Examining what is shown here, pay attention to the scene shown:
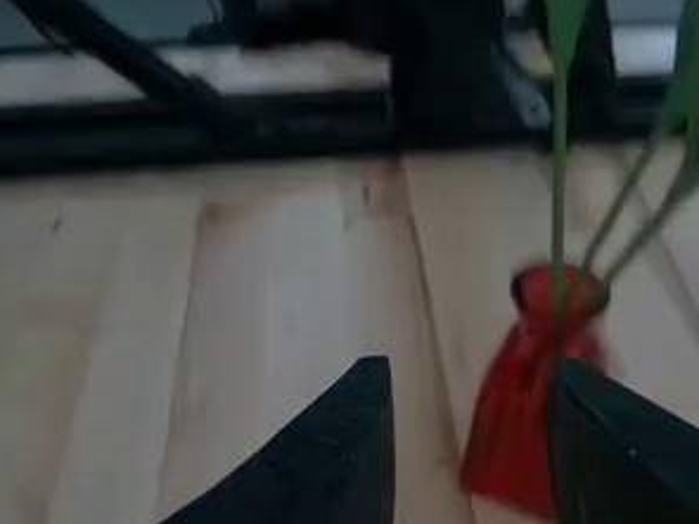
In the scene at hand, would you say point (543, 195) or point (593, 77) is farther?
point (593, 77)

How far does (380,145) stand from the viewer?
0.544 m

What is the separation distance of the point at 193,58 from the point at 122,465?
0.404m

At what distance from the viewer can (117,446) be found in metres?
0.367

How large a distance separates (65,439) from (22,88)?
35.8cm

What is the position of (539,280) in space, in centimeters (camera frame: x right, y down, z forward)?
(7.1, 0.7, 28.4)

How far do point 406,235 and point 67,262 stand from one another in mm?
204

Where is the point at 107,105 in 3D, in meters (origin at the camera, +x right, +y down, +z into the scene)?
(-0.177, -0.116, 0.580)

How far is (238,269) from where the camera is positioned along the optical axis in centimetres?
45.9

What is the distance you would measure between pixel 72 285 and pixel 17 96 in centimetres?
23.5

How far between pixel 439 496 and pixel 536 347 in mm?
93

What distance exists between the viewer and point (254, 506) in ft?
0.212

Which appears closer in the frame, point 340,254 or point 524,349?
point 524,349

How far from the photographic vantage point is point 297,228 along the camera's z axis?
487mm

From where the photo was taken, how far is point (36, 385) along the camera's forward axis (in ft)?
1.307

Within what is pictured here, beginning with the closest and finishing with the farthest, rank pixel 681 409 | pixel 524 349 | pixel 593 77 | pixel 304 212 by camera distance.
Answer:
pixel 524 349 < pixel 681 409 < pixel 304 212 < pixel 593 77

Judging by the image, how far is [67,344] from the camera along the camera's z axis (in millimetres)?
419

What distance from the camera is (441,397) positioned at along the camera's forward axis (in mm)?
380

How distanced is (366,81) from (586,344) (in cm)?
36.6

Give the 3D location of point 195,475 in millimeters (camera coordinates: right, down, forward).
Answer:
(-69, 96, 353)

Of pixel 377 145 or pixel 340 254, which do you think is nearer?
pixel 340 254

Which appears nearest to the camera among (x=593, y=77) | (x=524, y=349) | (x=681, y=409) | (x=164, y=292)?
(x=524, y=349)

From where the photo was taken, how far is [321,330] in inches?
16.48
